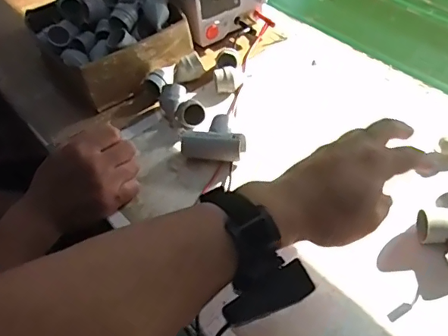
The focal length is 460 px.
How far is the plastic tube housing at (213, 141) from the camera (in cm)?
56.2
